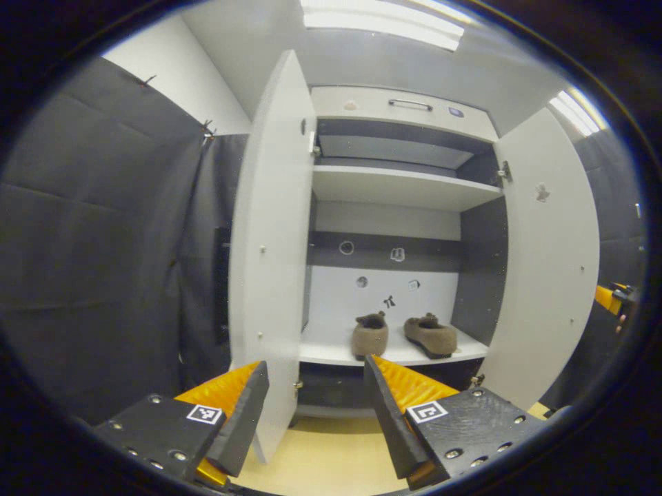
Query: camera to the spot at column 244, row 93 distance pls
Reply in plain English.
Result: It's about 170.6 centimetres away.
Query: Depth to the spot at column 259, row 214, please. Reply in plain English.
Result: The depth is 20.6 centimetres.
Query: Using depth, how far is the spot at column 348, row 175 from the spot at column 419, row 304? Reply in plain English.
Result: Approximately 53.1 centimetres.
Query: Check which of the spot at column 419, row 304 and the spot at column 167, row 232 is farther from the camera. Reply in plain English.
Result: The spot at column 167, row 232 is deeper.
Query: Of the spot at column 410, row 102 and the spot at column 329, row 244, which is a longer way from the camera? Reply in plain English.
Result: Looks like the spot at column 329, row 244.
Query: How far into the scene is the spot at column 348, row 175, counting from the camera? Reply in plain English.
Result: About 49.7 centimetres from the camera.
